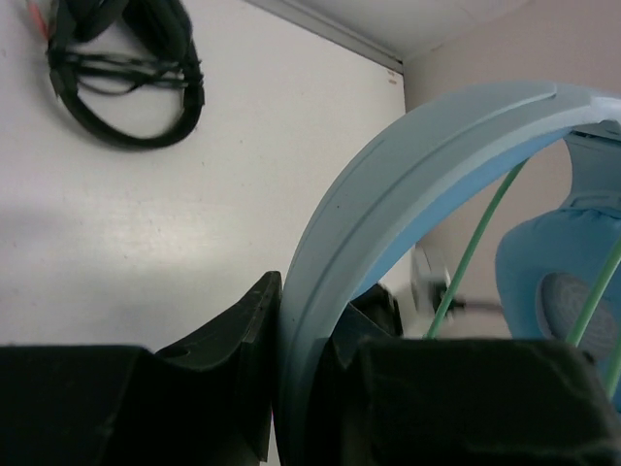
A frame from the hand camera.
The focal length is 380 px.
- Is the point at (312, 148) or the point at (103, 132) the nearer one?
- The point at (103, 132).
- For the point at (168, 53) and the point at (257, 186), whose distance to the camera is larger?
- The point at (257, 186).
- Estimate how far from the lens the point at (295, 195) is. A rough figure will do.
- Around 61cm.
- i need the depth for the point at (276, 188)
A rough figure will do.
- Around 58cm.
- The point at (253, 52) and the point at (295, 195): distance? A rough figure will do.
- Around 22cm.
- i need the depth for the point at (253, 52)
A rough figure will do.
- Around 57cm.
